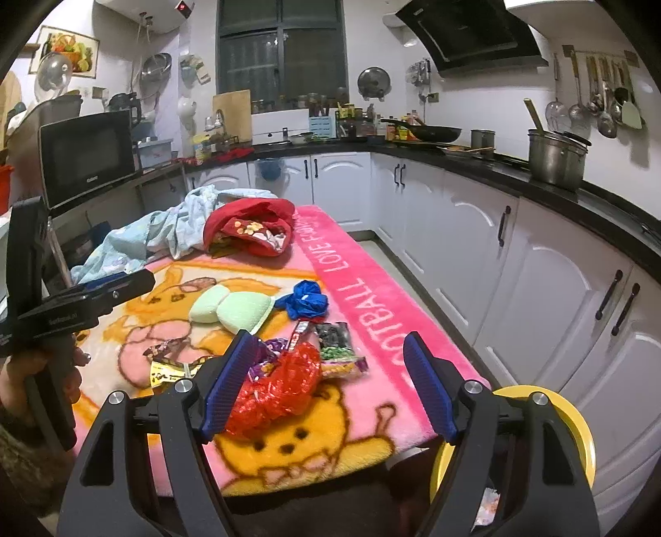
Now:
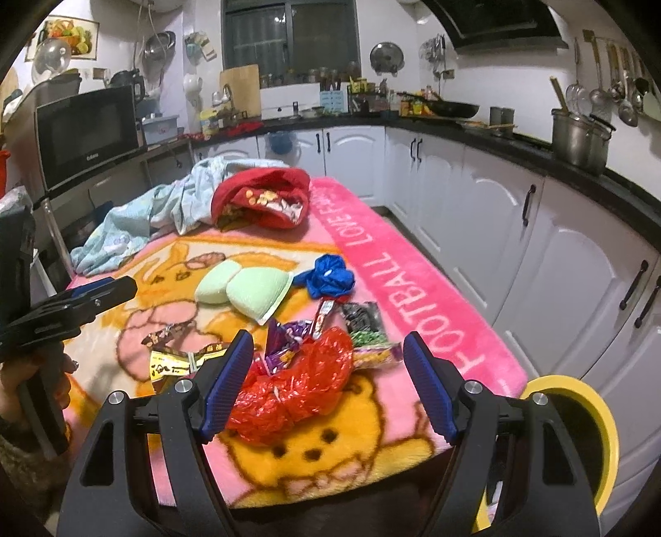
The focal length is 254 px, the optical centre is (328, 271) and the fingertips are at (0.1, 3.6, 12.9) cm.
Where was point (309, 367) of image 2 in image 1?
[283, 374]
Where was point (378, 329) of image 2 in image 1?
[345, 345]
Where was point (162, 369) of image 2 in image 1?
[161, 377]
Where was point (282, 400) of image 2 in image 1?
[261, 400]
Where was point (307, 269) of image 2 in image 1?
[287, 294]
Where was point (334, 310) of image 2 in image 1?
[309, 329]
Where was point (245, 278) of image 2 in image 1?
[233, 301]
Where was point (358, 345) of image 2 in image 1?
[327, 358]
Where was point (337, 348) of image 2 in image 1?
[306, 359]
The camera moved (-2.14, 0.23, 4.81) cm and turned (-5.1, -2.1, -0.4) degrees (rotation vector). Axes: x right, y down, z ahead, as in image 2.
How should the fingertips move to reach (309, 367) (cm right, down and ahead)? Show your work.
Match in image 1: (283, 374)
Lens distortion: too large to triangulate
Estimated depth ≈ 20.1 cm
Right of the camera ≈ -1.6 cm
Down from the camera ≈ 8.0 cm
Offset = (right, down, depth) − fingertips = (-1.6, 8.0, 20.1) − (0.1, 3.6, 12.9) = (-1.7, 4.4, 7.2) cm
Between the fingers? no
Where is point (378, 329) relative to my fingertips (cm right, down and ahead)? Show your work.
Match in image 1: (345, 345)
Lens distortion: small
Corrected for the turn = (345, 345) rotated by (5.1, 2.1, 0.4) degrees = (353, 321)
Disparity in x = 353 − 378 = -25 px
Pixels from centre = 353 − 328 = 25 px
Depth = (focal length × move right − pixels from centre × move ahead) / disparity = (254 × (-2.14) − 25 × 4.81) / (-25) = (-543.56 − 120.25) / (-25) = -663.81 / (-25) = 26.6 cm
Right of the camera ≈ 5.4 cm
Down from the camera ≈ 6.3 cm
Offset = (right, down, depth) − fingertips = (5.4, 6.3, 26.6) − (0.1, 3.6, 12.9) = (5.3, 2.7, 13.7) cm
Between the fingers? no
